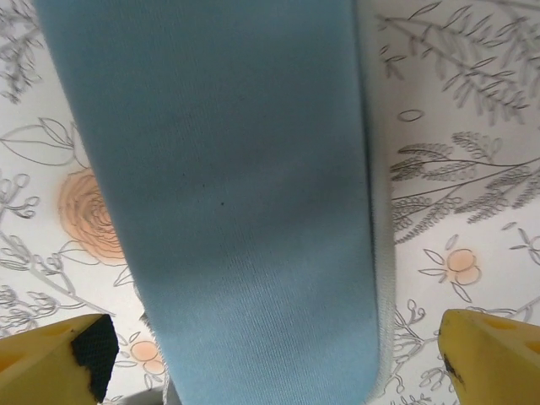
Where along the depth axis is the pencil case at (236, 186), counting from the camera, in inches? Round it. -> ~4 in
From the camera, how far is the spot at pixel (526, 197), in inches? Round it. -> ~5 in
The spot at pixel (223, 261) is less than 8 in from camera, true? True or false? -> true
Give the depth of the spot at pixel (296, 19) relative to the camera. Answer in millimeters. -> ~83 mm
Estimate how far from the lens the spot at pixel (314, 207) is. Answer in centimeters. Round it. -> ~10 cm
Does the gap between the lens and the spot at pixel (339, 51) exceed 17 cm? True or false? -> false
